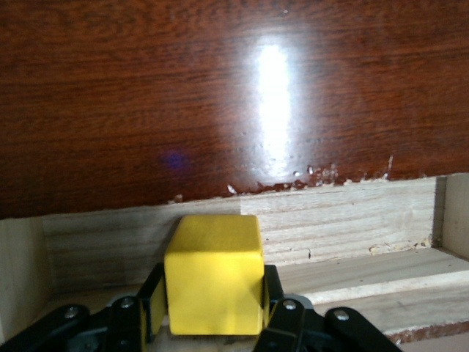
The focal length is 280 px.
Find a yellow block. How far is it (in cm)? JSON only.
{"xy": [214, 259], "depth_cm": 13.8}
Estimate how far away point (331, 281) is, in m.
0.195
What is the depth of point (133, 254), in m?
0.196
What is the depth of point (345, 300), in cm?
18.4
